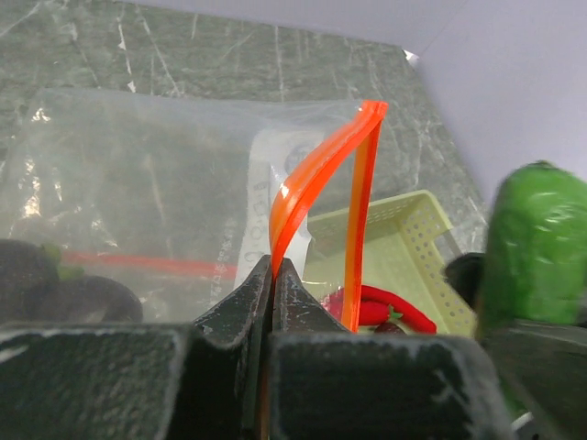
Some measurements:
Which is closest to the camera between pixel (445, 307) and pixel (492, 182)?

Pixel (445, 307), by the look of it.

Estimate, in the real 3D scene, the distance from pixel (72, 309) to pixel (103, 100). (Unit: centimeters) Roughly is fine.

I'd say 27 cm.

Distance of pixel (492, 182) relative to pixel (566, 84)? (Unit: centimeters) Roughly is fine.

21 cm

